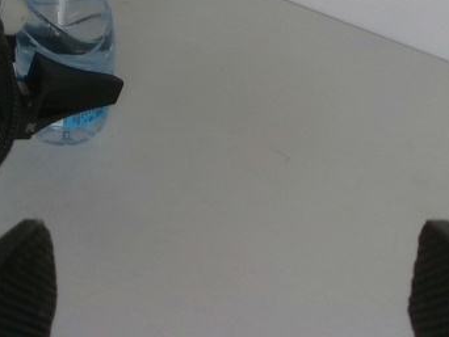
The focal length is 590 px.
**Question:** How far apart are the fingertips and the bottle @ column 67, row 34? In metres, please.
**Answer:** 0.306

